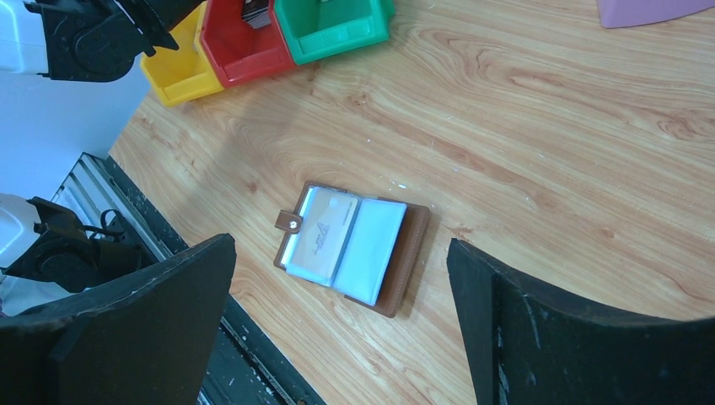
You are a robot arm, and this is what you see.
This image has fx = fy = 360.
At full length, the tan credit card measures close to 0.088 meters.
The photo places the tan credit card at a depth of 0.382 meters.
